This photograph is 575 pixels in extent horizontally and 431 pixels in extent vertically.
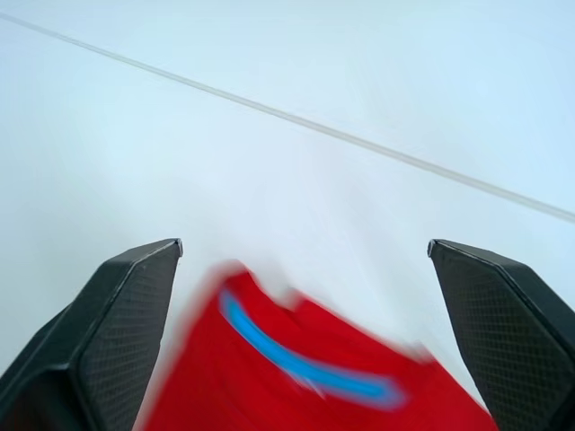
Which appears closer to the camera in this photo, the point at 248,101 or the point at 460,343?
the point at 460,343

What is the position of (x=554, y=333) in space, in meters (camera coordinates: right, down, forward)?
(0.045, 0.020, 0.057)

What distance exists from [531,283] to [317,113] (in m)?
0.219

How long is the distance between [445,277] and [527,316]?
0.033 metres

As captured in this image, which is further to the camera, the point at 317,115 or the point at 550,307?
the point at 317,115

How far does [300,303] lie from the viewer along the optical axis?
0.185 m

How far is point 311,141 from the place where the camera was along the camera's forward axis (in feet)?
0.827

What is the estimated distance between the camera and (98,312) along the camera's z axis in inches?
2.38

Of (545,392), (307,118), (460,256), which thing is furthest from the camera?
(307,118)

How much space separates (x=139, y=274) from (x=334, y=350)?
125 millimetres

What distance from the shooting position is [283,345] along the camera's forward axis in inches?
6.82

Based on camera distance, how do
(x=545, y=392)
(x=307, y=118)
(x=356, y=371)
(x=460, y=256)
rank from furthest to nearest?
(x=307, y=118)
(x=356, y=371)
(x=460, y=256)
(x=545, y=392)

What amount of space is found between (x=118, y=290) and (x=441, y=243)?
0.272 feet

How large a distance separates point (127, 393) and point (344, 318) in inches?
5.10

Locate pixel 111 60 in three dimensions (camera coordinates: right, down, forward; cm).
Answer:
(-14.8, -13.3, 29.6)

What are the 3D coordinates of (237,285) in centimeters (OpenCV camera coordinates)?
(-2.5, 3.8, 18.9)

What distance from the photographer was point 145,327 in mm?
77

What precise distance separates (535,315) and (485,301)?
0.013 m

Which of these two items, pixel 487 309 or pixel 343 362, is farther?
pixel 343 362

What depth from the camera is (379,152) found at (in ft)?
0.809

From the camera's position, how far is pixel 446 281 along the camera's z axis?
0.307 ft

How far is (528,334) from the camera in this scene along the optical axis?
6.2 centimetres

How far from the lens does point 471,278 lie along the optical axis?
0.079 meters
